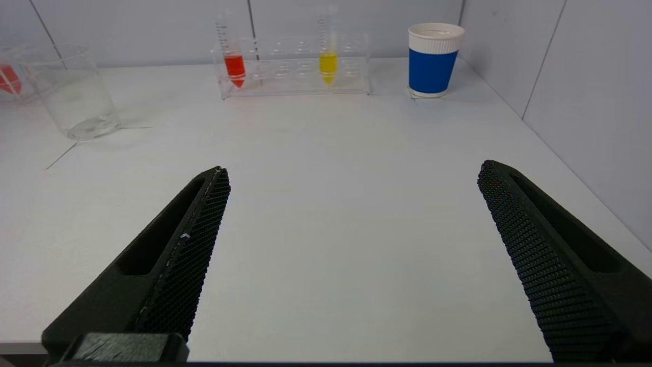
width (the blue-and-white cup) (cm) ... 6
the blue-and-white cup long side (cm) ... 11
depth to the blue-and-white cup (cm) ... 44
